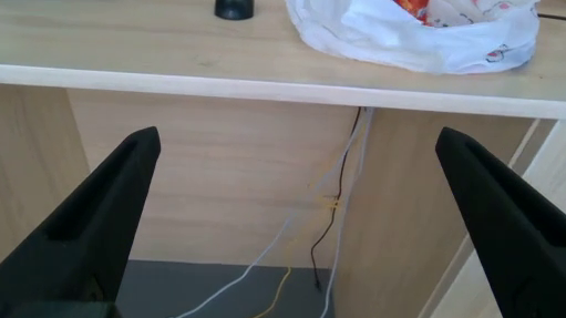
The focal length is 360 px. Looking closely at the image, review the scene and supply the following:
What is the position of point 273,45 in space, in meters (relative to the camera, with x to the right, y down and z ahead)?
(-0.012, -0.125, 0.402)

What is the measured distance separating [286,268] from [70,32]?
100.3cm

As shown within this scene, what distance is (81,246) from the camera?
7.7cm

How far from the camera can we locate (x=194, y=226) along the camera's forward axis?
3.707 feet

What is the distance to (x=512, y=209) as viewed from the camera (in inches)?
3.69

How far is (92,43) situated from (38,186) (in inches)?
20.84

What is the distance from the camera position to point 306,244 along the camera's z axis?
1168 millimetres

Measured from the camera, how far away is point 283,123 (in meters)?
0.89

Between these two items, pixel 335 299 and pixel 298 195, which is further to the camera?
pixel 335 299

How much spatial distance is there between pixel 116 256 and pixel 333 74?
0.29 meters

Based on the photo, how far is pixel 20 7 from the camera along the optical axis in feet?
1.49

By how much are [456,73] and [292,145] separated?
579 millimetres

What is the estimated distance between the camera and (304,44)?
0.41 meters

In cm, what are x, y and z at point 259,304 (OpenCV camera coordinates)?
(-7.5, 45.5, 113.7)

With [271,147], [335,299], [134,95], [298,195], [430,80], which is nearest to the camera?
[430,80]

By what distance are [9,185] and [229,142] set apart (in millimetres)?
466

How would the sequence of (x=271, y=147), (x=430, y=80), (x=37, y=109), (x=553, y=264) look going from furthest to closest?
1. (x=271, y=147)
2. (x=37, y=109)
3. (x=430, y=80)
4. (x=553, y=264)

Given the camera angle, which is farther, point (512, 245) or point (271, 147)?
point (271, 147)

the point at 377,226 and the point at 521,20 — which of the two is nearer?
the point at 521,20

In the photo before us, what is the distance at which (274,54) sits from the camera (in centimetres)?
38.2

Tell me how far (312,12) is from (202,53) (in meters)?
0.13

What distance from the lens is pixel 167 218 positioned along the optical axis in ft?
3.64

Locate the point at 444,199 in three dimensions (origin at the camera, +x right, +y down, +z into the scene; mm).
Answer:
(240, 62, 549)
